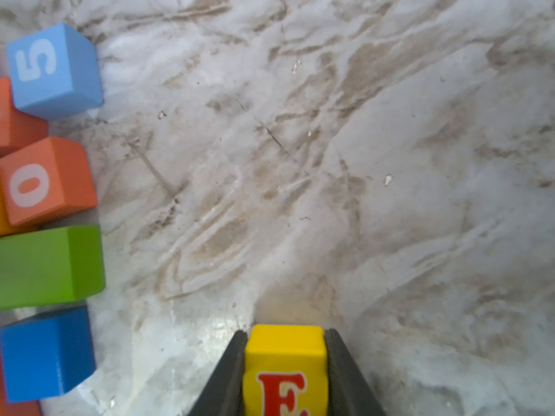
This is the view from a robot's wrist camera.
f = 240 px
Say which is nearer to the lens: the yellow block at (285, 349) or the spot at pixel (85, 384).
the yellow block at (285, 349)
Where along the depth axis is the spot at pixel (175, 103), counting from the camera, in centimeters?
approx. 11.2 centimeters
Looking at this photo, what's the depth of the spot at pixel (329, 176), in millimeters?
approx. 100 millimeters
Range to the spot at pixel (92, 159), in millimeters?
approx. 119 millimeters
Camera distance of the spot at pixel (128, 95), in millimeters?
approx. 116 millimeters
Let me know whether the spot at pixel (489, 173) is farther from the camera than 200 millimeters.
no
